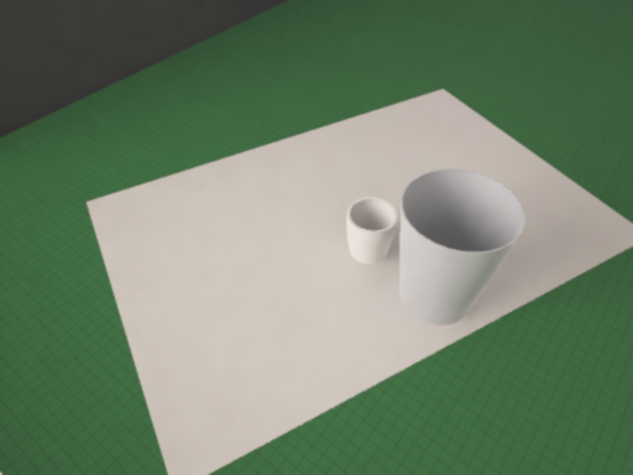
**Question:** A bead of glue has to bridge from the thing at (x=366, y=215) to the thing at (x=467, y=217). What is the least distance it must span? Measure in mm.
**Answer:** 19

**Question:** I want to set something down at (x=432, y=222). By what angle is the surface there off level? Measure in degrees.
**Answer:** 83

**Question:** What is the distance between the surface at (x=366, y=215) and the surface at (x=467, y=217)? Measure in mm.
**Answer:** 103

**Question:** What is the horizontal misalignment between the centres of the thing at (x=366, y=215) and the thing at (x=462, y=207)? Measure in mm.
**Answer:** 83

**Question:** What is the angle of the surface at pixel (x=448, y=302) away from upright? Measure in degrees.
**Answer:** 7

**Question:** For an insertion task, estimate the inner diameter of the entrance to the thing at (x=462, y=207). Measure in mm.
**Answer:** 91

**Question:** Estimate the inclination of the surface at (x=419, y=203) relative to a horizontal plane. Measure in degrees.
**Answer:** 84

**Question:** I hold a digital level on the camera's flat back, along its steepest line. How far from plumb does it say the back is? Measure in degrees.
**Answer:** 47

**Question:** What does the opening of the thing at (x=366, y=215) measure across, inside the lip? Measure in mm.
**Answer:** 43

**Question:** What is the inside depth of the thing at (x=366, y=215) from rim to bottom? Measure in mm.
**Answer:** 49

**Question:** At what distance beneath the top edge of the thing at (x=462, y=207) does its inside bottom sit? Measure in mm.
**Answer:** 110

